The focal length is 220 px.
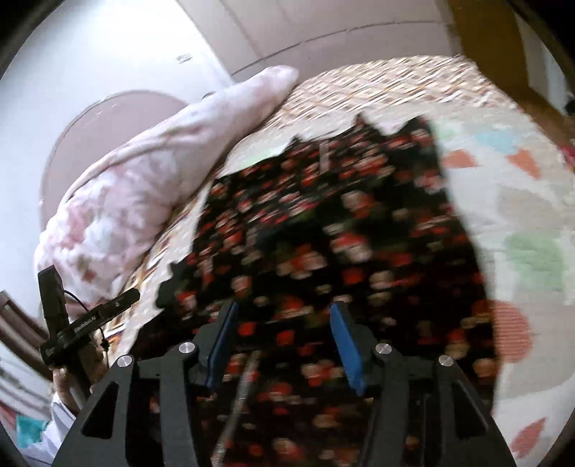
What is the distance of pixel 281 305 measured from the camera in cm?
23.3

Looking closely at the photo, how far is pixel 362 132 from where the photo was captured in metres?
0.342

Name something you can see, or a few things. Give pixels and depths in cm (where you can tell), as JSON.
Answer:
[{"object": "bed", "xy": [521, 201]}, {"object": "dress", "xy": [323, 234], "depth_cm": 25.2}]

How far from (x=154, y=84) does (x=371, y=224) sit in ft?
6.192

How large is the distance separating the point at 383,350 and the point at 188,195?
0.654 meters

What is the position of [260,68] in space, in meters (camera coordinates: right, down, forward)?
(-0.237, -1.754, 1.633)

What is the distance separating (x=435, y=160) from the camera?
0.836ft

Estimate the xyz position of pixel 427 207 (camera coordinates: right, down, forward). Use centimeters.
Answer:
(16.5, -4.6, 21.3)

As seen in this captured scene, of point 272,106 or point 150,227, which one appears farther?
point 272,106

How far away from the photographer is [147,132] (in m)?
0.481

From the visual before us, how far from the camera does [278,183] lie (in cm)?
38.0

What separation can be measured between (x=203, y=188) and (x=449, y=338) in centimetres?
65.4

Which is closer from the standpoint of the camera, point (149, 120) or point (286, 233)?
point (286, 233)

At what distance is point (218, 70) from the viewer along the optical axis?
64.13 inches

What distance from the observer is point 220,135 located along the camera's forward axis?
1.937 ft

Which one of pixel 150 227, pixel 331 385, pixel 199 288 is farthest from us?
pixel 150 227

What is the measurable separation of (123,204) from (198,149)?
0.846 ft

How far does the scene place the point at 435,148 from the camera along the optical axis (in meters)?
0.276
